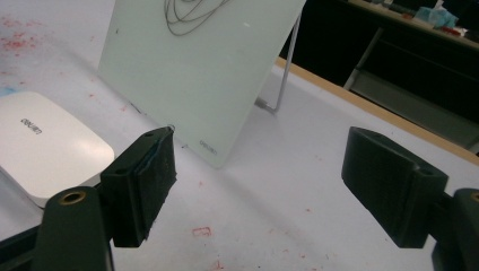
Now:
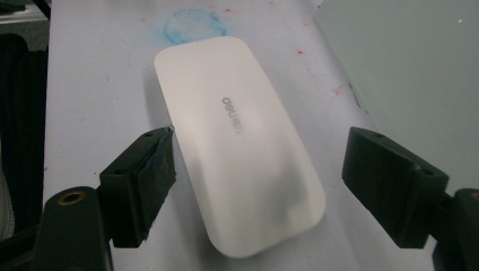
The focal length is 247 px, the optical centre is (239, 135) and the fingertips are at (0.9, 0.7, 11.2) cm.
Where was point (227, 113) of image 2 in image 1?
[26, 126]
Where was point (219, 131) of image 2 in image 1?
[21, 136]
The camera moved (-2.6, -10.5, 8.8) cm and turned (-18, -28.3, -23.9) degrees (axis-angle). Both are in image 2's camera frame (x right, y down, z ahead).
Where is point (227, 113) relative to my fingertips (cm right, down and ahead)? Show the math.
Same point in image 1: (26, 126)
Lens distortion: small
Corrected for the turn = (26, 126) rotated by (18, 28.3, 23.9) degrees = (204, 4)
Disparity in y = 4 − 113 = -109 px
Pixels from centre = 4 − 135 = -131 px
Depth = (focal length × move down − pixels from centre × move ahead) / disparity = (247 × (-10.5) − (-131) × 8.8) / (-109) = (-2593.5 − (-1152.8)) / (-109) = -1440.7 / (-109) = 13.2 cm
Right of the camera = (x − centre x) × depth / focal length = (227 − 239) × 13.2 / 247 = -0.6 cm
Down from the camera = (y − centre y) × depth / focal length = (113 − 135) × 13.2 / 247 = -1.2 cm
Offset = (right, down, depth) − fingertips = (-0.6, -1.2, 13.2) − (0.9, 0.7, 11.2) = (-1.5, -1.9, 2.0) cm
Between the fingers? no
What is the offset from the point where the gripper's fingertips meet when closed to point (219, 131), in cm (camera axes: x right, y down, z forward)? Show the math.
Same point in image 1: (21, 136)
Lens distortion: small
Corrected for the turn = (21, 136) rotated by (18, 28.3, 23.9) degrees = (199, 12)
Disparity in y = 12 − 131 = -119 px
Pixels from centre = 12 − 135 = -123 px
Depth = (focal length × move down − pixels from centre × move ahead) / disparity = (247 × (-10.5) − (-123) × 8.8) / (-119) = (-2593.5 − (-1082.4)) / (-119) = -1511.1 / (-119) = 12.7 cm
Right of the camera = (x − centre x) × depth / focal length = (219 − 239) × 12.7 / 247 = -1.0 cm
Down from the camera = (y − centre y) × depth / focal length = (131 − 135) × 12.7 / 247 = -0.2 cm
Offset = (right, down, depth) − fingertips = (-1.0, -0.2, 12.7) − (0.9, 0.7, 11.2) = (-1.9, -0.9, 1.5) cm
Between the fingers? no
